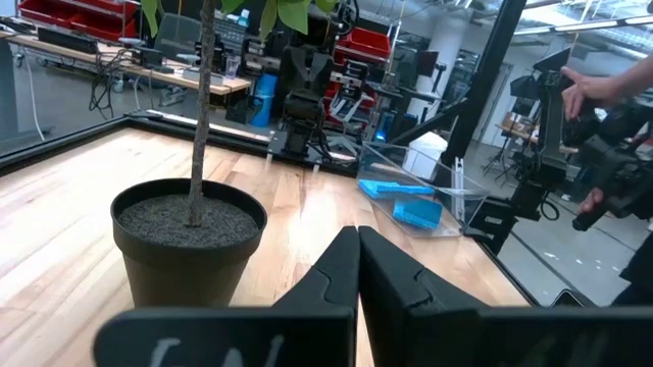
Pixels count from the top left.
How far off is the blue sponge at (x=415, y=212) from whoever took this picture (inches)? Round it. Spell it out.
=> Twenty-four inches.
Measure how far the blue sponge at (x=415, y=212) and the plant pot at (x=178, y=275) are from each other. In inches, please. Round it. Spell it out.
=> Eighteen inches.
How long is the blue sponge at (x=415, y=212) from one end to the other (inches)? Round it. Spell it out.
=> Three inches.
